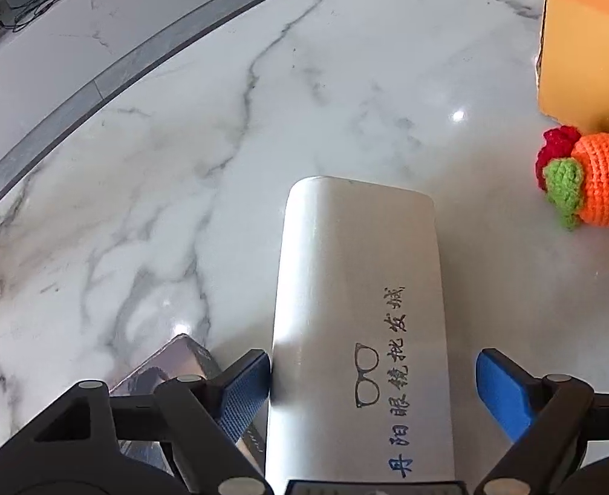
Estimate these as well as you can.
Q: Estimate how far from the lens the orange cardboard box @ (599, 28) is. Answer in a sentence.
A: That's 144 mm.
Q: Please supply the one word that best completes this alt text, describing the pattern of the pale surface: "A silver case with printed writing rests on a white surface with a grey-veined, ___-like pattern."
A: Marble
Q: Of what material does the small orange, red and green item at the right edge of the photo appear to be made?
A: It appears to be made of crocheted or knitted yarn.
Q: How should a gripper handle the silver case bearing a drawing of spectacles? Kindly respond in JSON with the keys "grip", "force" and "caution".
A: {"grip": "Close the jaws on the two opposite long sides of the case.", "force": "gentle but secure", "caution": "Avoid squeezing hard or scratching the smooth finish, as there may be fragile contents inside."}
